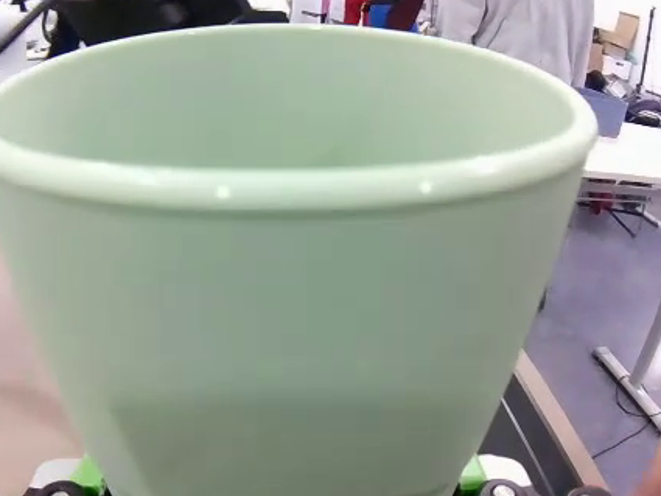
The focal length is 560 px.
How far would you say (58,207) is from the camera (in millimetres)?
49

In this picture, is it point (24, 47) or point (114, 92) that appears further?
point (24, 47)

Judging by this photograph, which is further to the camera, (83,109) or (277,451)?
(83,109)

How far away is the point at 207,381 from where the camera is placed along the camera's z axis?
0.193 feet

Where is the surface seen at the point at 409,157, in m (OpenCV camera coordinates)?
(0.017, -0.019, 0.117)

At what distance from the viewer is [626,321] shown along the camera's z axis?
2.248 metres

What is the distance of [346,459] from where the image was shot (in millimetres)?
69

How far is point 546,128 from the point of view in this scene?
83 millimetres

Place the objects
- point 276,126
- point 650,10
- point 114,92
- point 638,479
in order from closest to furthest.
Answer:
point 114,92 < point 276,126 < point 638,479 < point 650,10

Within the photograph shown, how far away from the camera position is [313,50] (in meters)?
0.116

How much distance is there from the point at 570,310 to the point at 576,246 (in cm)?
74.3

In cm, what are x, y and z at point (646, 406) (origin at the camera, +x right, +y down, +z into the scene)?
(109.3, 52.4, 166.3)

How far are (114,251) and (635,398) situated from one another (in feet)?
6.766

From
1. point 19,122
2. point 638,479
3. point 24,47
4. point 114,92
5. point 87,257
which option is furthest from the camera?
point 638,479

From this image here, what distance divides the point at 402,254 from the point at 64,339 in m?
0.041

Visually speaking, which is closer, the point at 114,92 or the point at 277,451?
the point at 277,451

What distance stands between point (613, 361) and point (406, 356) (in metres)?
2.155

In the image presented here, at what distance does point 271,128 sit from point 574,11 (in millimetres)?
1743

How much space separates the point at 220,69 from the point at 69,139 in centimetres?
3.6

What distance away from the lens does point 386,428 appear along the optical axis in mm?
68

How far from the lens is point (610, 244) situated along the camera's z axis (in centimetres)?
298.5

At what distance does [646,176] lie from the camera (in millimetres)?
1042

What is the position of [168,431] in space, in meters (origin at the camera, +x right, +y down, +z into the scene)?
(-0.020, 0.023, 0.065)
